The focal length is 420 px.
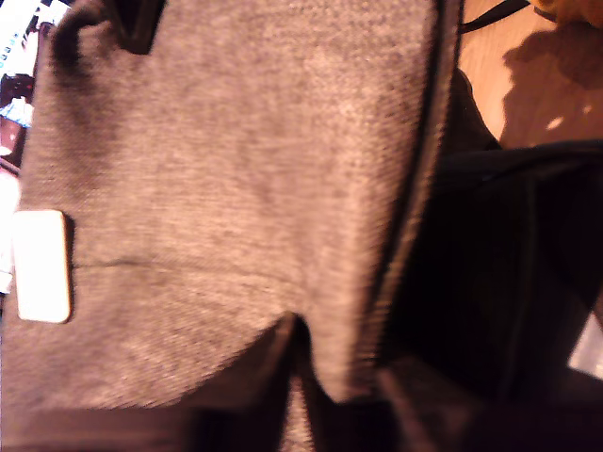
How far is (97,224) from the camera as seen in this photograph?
0.522 feet

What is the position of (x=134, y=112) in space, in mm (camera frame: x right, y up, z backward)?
(-64, 43, -157)

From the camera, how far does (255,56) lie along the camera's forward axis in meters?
0.129

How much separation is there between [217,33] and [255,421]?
0.377ft

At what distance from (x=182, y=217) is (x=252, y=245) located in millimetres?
28

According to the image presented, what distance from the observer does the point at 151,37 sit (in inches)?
5.91

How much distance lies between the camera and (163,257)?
144 mm

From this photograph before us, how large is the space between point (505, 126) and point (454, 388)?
0.355m

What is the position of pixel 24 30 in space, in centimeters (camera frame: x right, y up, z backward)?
(-31.0, 21.9, -46.4)

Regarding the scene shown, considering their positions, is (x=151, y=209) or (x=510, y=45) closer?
(x=151, y=209)

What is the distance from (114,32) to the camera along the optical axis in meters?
0.150

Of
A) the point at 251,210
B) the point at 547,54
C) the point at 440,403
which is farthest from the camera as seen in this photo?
the point at 547,54

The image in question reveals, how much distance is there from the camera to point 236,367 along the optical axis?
95mm

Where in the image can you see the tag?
[42, 266]

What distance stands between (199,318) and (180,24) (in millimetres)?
98

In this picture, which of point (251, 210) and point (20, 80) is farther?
point (20, 80)

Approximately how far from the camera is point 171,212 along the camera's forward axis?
0.476 ft

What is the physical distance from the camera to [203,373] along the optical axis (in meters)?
0.130
